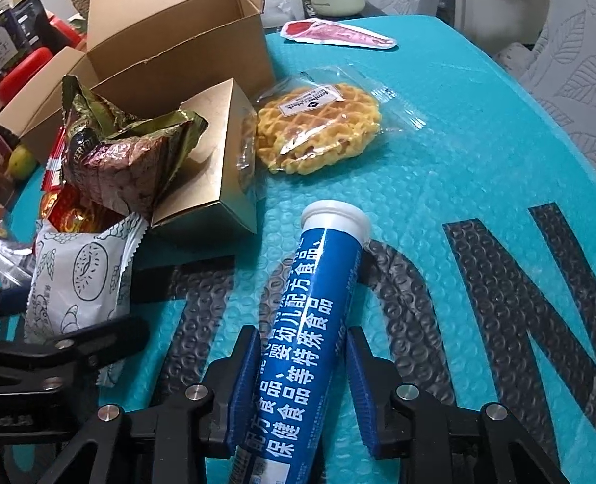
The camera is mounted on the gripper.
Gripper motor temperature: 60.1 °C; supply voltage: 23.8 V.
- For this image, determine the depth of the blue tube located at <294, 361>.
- The distance between the camera and the blue tube located at <294, 361> comes out to 96 millimetres.
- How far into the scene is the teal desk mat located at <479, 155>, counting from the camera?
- The photo places the teal desk mat located at <479, 155> at a depth of 170 millimetres.
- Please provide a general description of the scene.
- A black gripper is positioned around a blue tube with a white cap and white Chinese lettering, above a teal surface marked with large black letters. Behind it are a wrapped waffle, an open cardboard box and several snack packets. Further items clutter the left edge and the background.
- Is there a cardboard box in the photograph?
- Yes, there is.
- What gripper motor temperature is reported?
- 60.1 °C.
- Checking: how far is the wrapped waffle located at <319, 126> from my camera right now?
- The z-distance from the camera to the wrapped waffle located at <319, 126> is 175 millimetres.
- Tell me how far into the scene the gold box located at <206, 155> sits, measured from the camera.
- Looking through the camera, the gold box located at <206, 155> is about 145 millimetres away.
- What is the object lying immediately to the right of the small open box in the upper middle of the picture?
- A waffle in clear wrapping.
